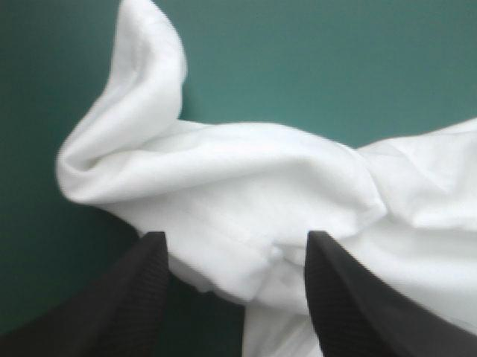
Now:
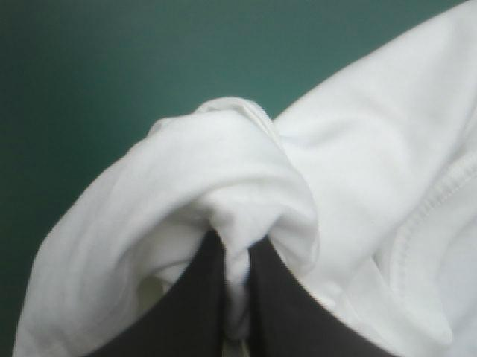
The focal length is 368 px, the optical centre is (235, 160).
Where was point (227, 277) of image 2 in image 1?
moved
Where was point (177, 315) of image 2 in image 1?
on the gripper
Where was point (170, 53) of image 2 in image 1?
out of view
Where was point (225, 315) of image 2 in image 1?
on the gripper
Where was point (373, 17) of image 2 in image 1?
out of view
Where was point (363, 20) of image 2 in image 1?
out of view
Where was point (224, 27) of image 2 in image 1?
out of view
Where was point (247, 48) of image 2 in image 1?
out of view
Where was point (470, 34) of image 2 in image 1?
out of view
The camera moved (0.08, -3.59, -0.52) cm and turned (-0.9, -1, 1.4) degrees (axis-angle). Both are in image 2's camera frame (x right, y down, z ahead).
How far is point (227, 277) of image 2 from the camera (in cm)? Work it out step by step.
Match in image 1: it moved, so can't triangulate
Estimated depth ≈ 10.0 cm
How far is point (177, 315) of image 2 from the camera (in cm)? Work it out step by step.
Match in image 1: it moves with the camera, so can't triangulate
Estimated depth ≈ 7.1 cm
